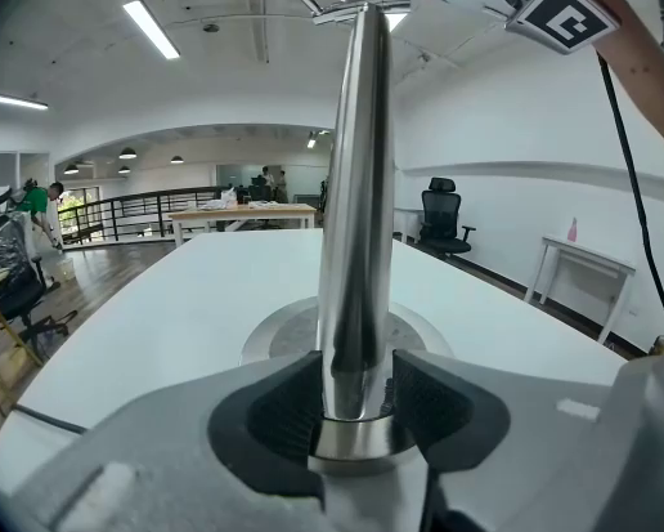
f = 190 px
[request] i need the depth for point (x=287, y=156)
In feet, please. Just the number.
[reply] 15
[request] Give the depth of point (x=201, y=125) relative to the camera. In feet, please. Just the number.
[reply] 9
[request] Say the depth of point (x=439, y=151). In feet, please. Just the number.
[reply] 9
